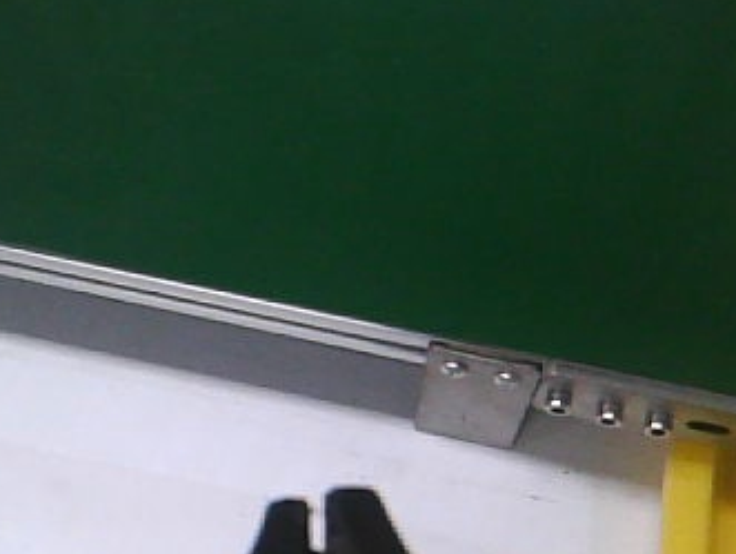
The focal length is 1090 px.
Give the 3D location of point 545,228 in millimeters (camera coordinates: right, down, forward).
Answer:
(54, -15, 335)

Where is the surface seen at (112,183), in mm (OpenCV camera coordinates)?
(-81, -30, 342)

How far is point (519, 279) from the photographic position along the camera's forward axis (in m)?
0.33

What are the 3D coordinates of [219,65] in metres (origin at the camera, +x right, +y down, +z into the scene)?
(-0.050, -0.071, 0.364)

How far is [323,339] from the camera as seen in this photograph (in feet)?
1.08

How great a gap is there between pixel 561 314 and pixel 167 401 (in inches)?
5.78

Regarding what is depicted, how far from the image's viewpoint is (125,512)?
1.199 feet

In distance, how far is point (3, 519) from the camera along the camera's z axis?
36.3 centimetres

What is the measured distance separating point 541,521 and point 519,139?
0.414 ft

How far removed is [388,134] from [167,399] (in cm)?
12.3

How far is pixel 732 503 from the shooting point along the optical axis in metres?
0.36

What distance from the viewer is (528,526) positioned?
36.3cm

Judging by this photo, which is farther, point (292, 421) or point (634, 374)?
point (292, 421)

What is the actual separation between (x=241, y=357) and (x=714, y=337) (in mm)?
165

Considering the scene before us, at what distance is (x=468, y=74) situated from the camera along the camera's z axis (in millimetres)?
362

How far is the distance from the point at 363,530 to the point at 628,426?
0.23 meters

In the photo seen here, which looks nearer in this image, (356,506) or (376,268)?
(356,506)

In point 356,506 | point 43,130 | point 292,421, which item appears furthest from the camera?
point 292,421

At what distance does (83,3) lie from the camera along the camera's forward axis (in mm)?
376

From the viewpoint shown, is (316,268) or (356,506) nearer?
(356,506)

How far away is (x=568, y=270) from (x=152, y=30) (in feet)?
0.53

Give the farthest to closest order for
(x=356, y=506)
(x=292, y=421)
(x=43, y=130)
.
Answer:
(x=292, y=421), (x=43, y=130), (x=356, y=506)

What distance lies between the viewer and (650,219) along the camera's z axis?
0.34m
